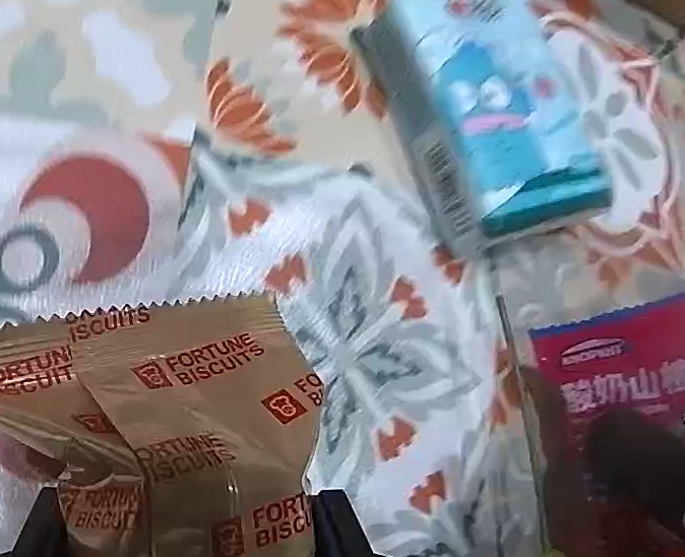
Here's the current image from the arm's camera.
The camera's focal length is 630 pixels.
depth to the surface at (476, 410) - 0.170 m
range to the brown biscuit packet located at (167, 457) - 0.087 m
the surface at (411, 149) z-depth - 0.178 m
range the brown biscuit packet located at (167, 457) to the surface at (476, 410) - 0.105 m
depth of the surface at (537, 219) - 0.162 m
Euclidean the surface at (551, 230)–the surface at (537, 219) - 0.037 m
the surface at (397, 141) vs the surface at (138, 538) nearer camera - the surface at (138, 538)
